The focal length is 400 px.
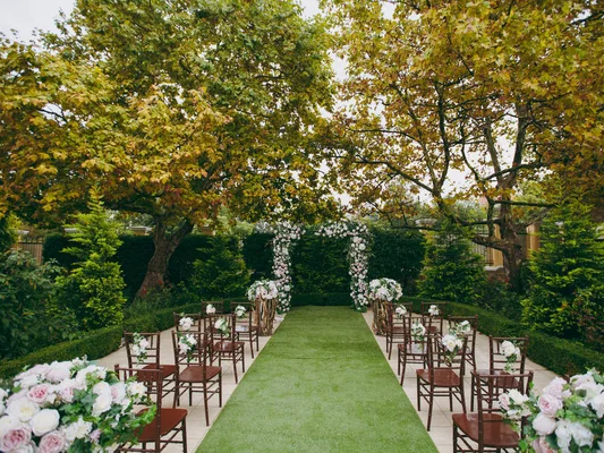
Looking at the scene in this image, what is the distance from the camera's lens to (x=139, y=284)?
13577 millimetres

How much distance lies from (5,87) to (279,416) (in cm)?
687

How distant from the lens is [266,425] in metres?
4.24

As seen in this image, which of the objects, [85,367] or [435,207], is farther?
[435,207]

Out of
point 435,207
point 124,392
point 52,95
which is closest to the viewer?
point 124,392

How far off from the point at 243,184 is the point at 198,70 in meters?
2.74

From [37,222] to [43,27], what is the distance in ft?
15.6

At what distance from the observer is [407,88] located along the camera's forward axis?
843cm

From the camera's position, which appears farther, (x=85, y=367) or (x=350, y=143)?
(x=350, y=143)

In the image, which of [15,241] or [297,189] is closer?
[15,241]

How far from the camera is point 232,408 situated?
4.76 m

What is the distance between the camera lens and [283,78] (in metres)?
9.98

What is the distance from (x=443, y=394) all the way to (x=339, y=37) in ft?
26.9

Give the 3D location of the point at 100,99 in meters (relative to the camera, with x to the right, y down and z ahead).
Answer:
(-3.79, -2.40, 7.68)

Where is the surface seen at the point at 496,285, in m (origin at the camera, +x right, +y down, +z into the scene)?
(5.17, 1.58, 10.46)

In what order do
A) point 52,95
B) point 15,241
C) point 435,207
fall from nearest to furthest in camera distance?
1. point 52,95
2. point 15,241
3. point 435,207

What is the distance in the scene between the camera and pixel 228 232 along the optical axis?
12575mm

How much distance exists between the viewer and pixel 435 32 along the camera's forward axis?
640cm

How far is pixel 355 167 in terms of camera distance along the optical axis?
10452mm

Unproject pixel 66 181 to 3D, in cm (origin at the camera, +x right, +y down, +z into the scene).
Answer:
(-458, -87, 796)

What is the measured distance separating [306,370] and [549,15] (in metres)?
6.98

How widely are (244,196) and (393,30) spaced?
5.03 meters

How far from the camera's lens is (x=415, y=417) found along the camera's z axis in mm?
4363
